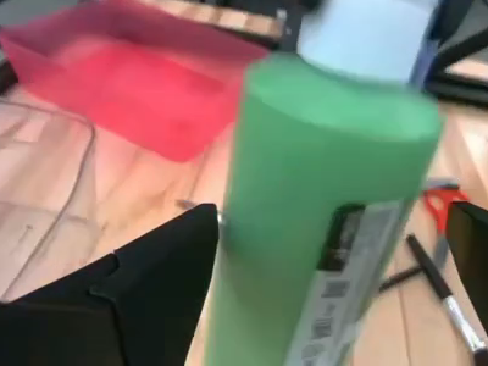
**Question:** Should a planner that only sees the left half of the picture be able to grasp the green paint bottle at pixel (340, 127)? Return JSON.
**Answer:** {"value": "no"}

**Question:** Splitting the photo down the middle, which half would be safe to throw away if the green paint bottle at pixel (340, 127) is needed, left or right? Return JSON.
**Answer:** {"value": "left"}

**Question:** Would you need to add to the white cap at pixel (362, 34)'s x-coordinate to reach the centre's x? Return JSON.
**Answer:** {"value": "no"}

